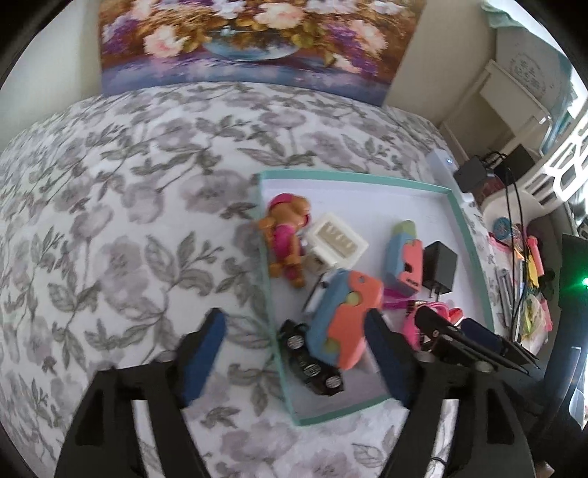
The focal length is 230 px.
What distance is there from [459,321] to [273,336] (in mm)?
220

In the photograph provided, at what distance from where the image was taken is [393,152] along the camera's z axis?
1.060ft

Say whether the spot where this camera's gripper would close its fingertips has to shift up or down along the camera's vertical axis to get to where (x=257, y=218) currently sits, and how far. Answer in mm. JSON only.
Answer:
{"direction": "up", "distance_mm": 69}

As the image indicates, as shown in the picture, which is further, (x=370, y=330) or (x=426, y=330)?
(x=426, y=330)

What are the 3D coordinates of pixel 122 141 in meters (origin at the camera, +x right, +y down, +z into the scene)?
(-0.244, -0.160, 0.226)

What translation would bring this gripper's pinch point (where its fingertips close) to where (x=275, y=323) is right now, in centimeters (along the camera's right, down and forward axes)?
(-1.5, 2.7, 5.9)

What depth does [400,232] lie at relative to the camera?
0.770ft

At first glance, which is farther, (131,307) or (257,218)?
(257,218)

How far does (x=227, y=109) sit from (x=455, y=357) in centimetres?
38.3

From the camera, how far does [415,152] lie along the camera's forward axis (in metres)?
0.344

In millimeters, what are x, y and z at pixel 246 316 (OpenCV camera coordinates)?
(-41, 55, 189)

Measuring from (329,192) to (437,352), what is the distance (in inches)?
7.99

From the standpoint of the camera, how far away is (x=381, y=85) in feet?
1.101

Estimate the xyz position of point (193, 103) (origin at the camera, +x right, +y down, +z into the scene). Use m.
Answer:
(-0.157, -0.236, 0.276)

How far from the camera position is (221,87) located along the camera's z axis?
0.305 m

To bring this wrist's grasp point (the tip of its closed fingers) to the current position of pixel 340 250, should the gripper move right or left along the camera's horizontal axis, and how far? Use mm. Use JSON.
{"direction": "right", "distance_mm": 42}

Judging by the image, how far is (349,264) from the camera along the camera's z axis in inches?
7.57

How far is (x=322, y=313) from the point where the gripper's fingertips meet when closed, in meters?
0.036

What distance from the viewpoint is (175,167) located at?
227 mm

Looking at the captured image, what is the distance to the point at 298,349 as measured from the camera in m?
0.159

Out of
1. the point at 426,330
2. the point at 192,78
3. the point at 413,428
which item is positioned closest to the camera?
the point at 413,428

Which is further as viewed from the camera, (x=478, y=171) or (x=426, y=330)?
(x=478, y=171)

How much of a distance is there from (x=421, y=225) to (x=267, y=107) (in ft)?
0.939

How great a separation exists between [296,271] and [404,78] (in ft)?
1.770

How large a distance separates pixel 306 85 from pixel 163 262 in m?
0.390

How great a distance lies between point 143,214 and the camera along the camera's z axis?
20.0 cm

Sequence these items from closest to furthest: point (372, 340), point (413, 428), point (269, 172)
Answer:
point (413, 428), point (372, 340), point (269, 172)
